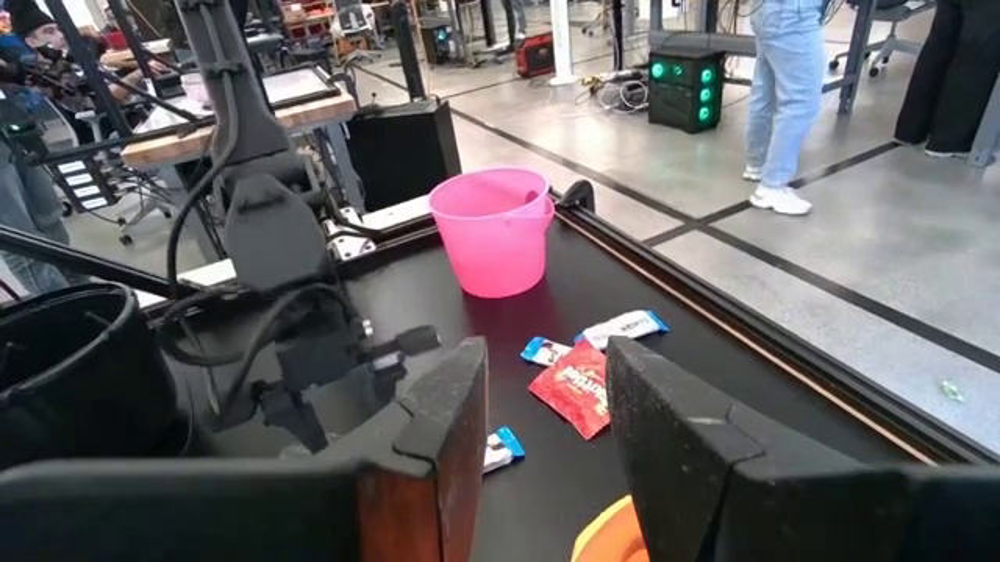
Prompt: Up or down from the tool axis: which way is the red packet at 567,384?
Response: down

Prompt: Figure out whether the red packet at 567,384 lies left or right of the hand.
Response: right

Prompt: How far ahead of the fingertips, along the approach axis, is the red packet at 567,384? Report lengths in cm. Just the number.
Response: 30.2

